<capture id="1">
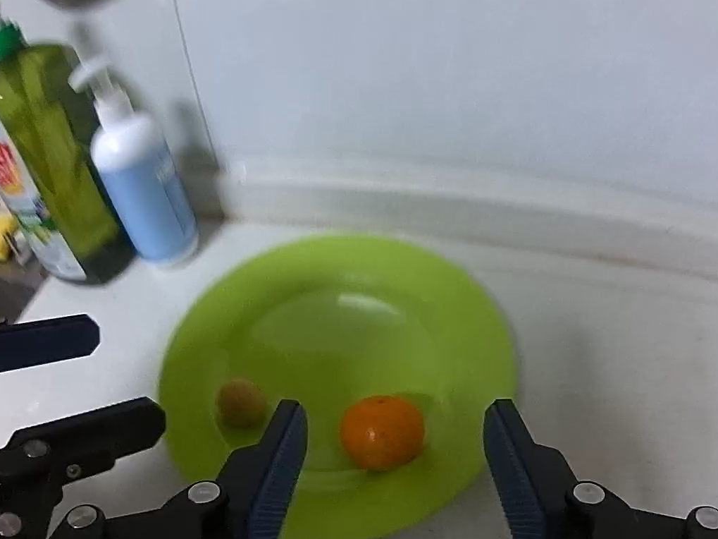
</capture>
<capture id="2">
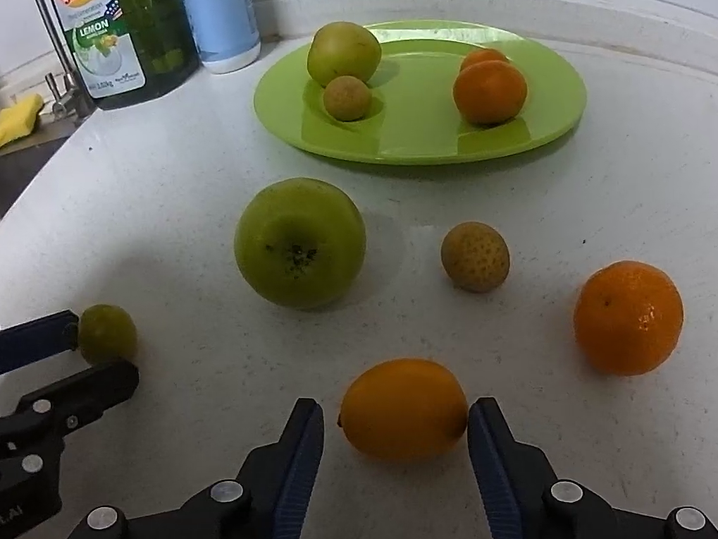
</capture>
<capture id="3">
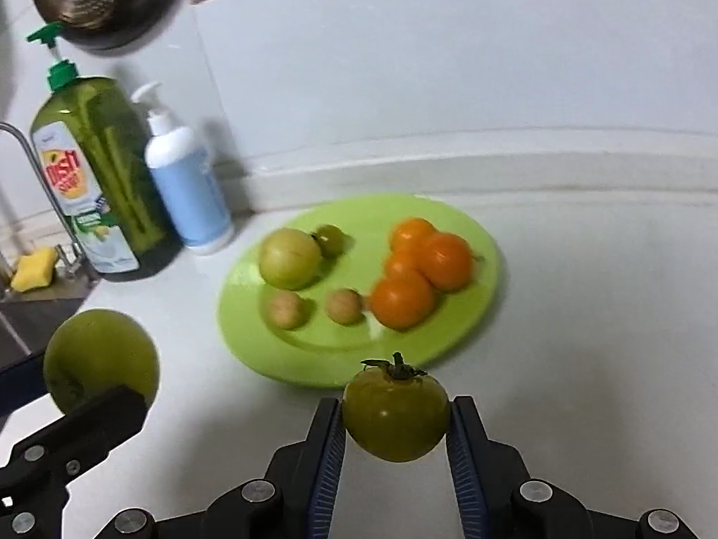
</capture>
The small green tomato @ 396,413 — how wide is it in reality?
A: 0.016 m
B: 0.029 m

B

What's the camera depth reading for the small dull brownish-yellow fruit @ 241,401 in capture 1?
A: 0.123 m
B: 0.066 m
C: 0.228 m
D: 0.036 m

C

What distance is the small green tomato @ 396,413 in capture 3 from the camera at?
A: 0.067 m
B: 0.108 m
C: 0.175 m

B

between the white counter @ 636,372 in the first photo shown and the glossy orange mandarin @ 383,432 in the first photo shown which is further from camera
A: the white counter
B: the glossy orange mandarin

A

